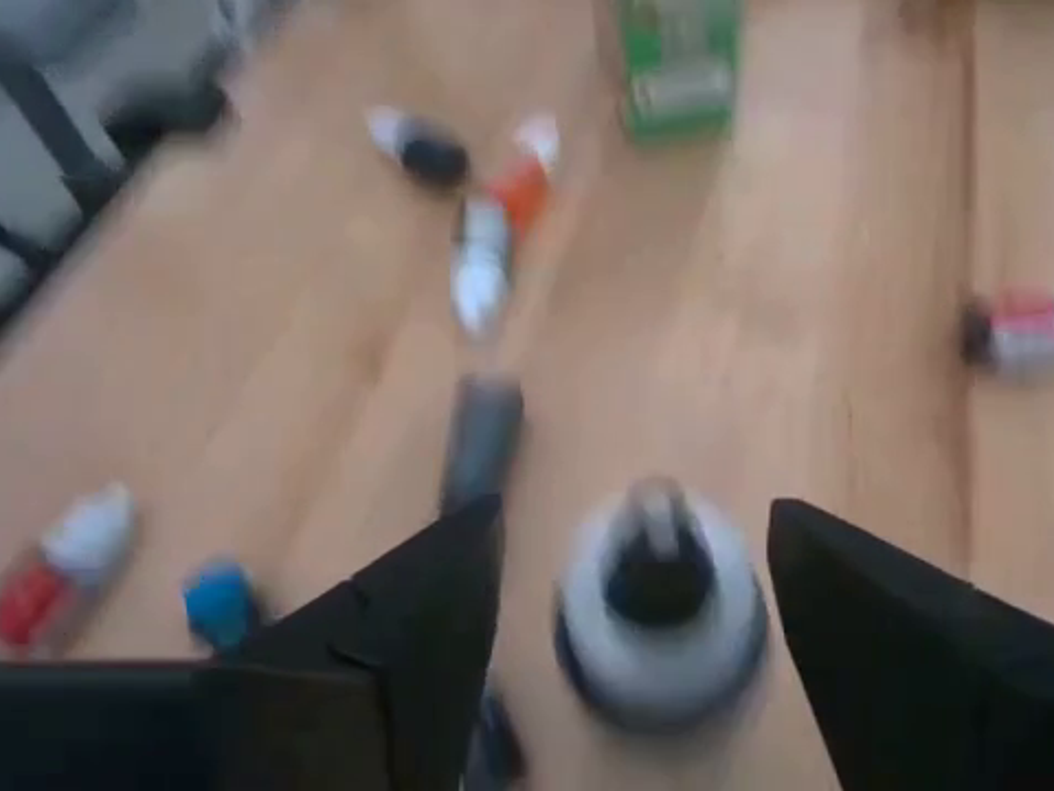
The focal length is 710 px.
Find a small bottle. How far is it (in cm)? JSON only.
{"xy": [42, 600], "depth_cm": 19.1}
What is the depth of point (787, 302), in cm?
23.7
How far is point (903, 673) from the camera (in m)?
0.070
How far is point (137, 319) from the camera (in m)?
0.263
